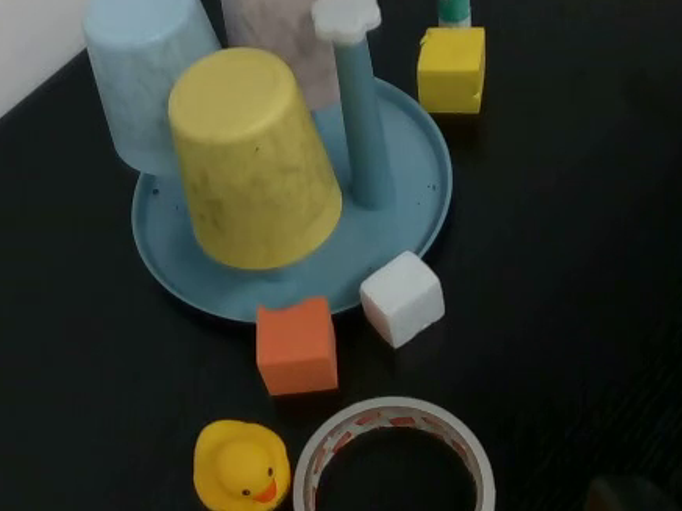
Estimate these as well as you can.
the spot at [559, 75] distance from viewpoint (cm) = 62.6
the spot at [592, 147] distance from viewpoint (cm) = 58.4
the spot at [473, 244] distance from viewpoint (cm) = 54.8
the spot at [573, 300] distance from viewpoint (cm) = 51.6
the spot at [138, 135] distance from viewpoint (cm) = 51.0
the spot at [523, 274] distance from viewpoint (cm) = 53.1
